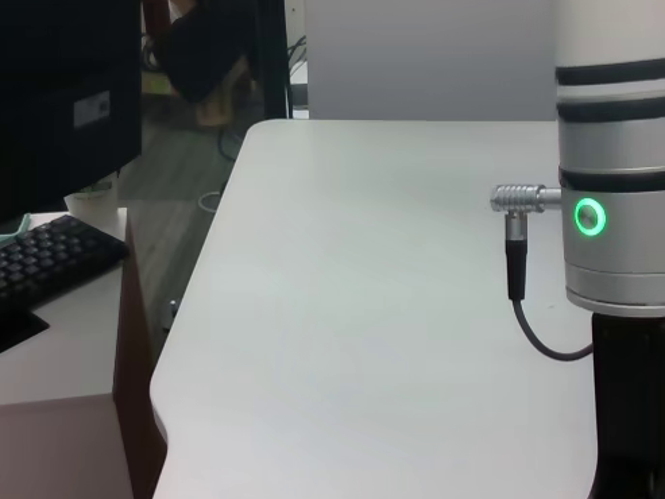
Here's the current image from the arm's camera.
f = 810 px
true distance the keyboard at pixel 3,269 to the spot at pixel 45,251 ... 5 cm.
the keyboard at pixel 3,269 range from camera ... 94 cm.
the spot at pixel 161,2 vs the spot at pixel 211,483 nearer camera ... The spot at pixel 211,483.
the spot at pixel 177,385 observed depth ... 49 cm.
distance camera to the spot at pixel 8,238 ... 102 cm.
the spot at pixel 177,385 → the spot at pixel 8,238 length ... 61 cm.
